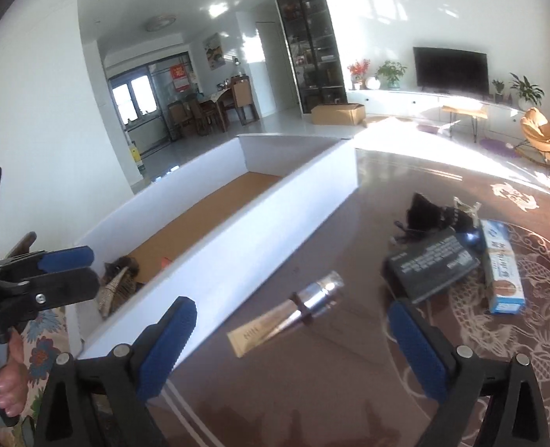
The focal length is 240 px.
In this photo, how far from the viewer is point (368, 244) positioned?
29.2cm

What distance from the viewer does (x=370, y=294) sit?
0.230 meters

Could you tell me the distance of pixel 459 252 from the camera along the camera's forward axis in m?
0.191

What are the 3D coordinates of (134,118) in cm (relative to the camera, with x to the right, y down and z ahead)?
(-295.6, -219.6, 406.9)

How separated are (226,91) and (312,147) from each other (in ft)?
13.197

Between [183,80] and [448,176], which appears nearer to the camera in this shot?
[448,176]

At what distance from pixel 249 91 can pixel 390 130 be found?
111.44 inches

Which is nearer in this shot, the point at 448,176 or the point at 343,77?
the point at 448,176

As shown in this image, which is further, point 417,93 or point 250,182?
point 417,93

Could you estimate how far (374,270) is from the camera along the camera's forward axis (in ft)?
0.834

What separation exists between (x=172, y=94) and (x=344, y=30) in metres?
3.754

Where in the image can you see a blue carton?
(502,276)

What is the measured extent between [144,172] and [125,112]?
6.553 ft

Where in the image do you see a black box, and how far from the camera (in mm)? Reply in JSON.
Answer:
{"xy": [434, 266], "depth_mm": 189}

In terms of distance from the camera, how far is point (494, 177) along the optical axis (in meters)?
0.333

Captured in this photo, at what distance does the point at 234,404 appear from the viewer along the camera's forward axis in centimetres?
16.7

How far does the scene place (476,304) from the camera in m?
0.172

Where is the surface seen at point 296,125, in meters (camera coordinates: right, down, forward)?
(0.283, -1.346, 3.106)

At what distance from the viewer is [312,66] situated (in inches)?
109.99
